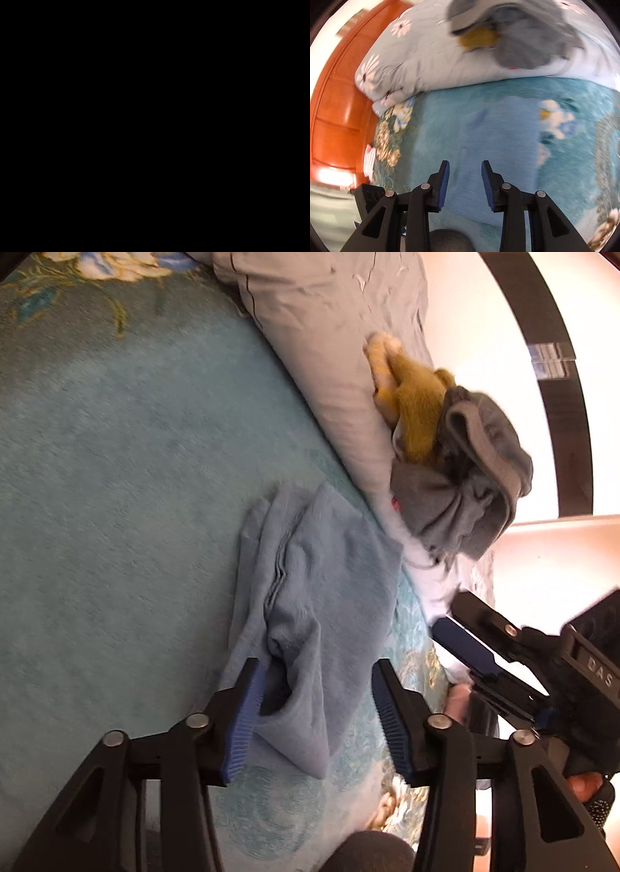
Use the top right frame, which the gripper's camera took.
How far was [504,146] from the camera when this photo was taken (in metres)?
0.202

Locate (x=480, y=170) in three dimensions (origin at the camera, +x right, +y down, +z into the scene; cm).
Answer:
(3.1, 7.0, 21.8)

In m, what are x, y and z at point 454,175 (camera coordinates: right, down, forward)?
(-0.021, 0.091, 0.246)

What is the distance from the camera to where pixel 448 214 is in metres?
0.229

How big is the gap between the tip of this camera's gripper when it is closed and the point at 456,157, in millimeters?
127

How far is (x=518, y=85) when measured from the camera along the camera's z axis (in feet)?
0.660

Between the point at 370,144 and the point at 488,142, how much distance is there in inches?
28.11

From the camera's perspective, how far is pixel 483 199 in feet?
0.657

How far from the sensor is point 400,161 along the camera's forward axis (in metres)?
0.361

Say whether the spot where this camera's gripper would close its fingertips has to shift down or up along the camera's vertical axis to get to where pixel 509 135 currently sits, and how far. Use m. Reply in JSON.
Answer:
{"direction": "up", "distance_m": 0.032}

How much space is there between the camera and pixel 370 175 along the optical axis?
489 millimetres

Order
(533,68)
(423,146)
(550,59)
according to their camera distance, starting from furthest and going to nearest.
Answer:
(423,146) → (533,68) → (550,59)

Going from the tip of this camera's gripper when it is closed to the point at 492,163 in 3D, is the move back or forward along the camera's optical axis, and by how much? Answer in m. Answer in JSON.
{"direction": "forward", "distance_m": 0.078}

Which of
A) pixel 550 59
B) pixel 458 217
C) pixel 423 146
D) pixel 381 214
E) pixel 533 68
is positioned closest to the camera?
pixel 381 214

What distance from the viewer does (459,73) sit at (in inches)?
9.39

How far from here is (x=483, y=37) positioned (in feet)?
0.583

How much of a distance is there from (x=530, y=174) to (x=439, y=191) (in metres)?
0.159

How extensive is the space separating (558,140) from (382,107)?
649 millimetres

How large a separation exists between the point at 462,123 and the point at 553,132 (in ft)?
0.605

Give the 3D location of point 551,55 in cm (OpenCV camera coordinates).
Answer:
(13.1, -11.8, 11.7)

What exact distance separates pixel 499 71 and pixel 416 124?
279mm

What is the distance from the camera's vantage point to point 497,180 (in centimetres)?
8.3

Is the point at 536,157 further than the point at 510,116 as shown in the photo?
No

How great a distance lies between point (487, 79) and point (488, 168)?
0.189 m

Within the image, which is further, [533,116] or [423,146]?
[423,146]

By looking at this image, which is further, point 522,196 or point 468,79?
point 468,79

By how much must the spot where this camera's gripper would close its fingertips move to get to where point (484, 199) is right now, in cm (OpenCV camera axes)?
(3.5, 8.7, 7.0)
